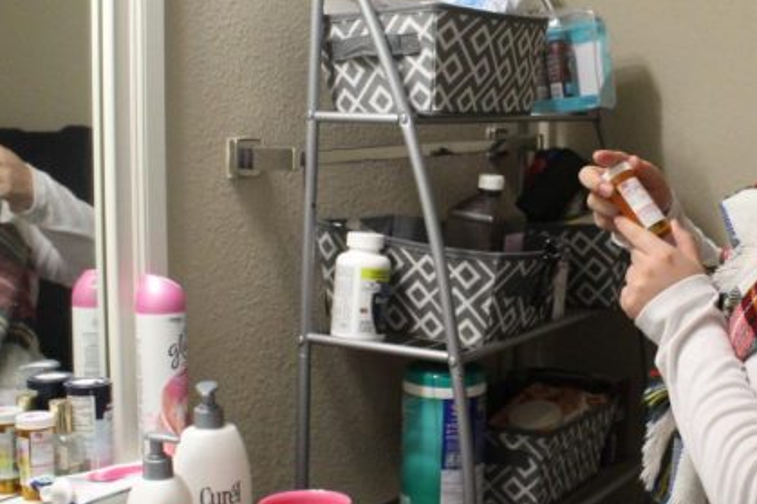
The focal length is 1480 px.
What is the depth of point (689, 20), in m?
2.150
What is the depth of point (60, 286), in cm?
147.1
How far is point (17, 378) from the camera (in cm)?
144.6
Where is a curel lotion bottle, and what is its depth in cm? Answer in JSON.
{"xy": [217, 486], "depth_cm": 139.9}
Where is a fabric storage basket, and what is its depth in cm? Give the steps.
Location: (472, 282)
Edges: (320, 250), (550, 308)
Size in the image = sqrt((550 - 320)^2 + (308 - 250)^2) = 237 px
True size: about 26.9 cm
Depth = focal length * true size / size in the image = 1480 * 26.9 / 237 = 168.0 cm
